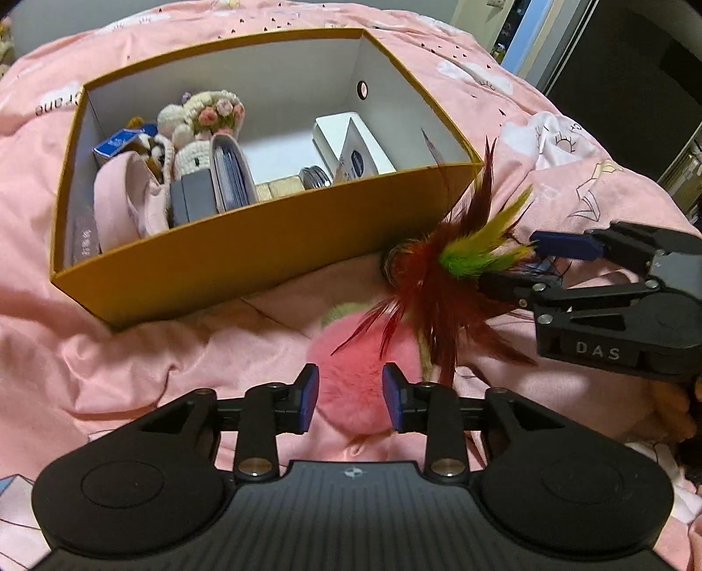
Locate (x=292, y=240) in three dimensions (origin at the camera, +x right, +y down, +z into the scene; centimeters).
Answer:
(-4.0, -3.4, 19.9)

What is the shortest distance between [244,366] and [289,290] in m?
0.07

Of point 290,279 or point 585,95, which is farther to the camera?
point 585,95

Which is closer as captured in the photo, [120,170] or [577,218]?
[120,170]

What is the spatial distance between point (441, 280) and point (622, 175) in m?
0.19

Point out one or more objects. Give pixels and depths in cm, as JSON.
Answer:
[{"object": "pink pompom", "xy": [360, 364], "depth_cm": 21.3}, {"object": "bed", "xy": [145, 351], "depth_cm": 18.8}, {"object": "pink pouch", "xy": [127, 197], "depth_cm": 14.0}, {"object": "knitted doll", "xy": [197, 128], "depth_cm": 22.9}, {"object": "white carton", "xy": [330, 133], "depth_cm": 29.7}]

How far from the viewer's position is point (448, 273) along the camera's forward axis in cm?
20.8

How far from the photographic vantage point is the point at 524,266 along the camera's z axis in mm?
201

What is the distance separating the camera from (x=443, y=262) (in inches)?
8.15

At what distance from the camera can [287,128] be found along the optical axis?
0.32m

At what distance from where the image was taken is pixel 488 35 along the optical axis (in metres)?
1.32

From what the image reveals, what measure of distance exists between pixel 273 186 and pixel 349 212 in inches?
2.57

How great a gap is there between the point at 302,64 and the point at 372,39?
77 mm

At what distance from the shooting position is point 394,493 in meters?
0.05

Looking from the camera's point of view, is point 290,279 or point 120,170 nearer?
point 120,170

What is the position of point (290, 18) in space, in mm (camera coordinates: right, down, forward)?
(-153, -637, 547)

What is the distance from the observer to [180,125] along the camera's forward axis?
0.715 ft

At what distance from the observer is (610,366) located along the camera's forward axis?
0.10 meters
